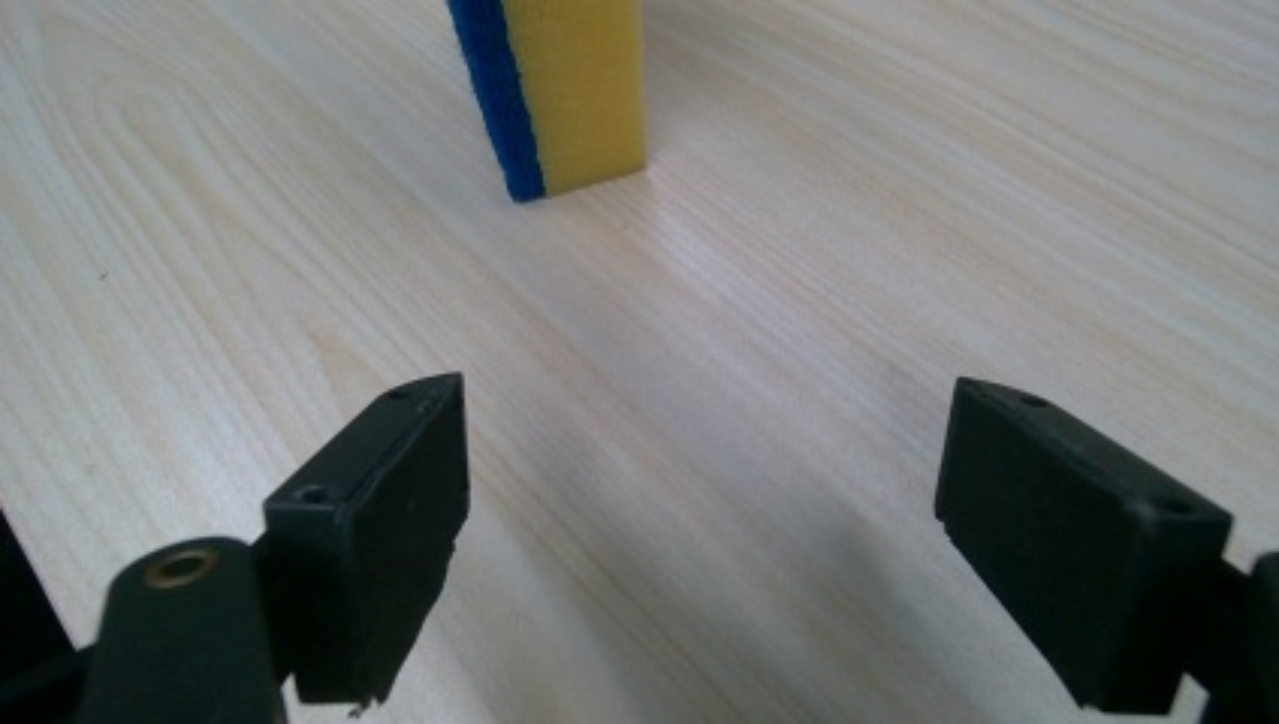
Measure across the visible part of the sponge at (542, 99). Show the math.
Actual span: about 3.4 cm
Opposite edges: (480, 101), (640, 96)
Span in pixels = sqrt((640 - 480)^2 + (101 - 96)^2) = 160 px
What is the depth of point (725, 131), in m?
0.17
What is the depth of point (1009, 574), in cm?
8.1
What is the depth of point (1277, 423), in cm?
12.7
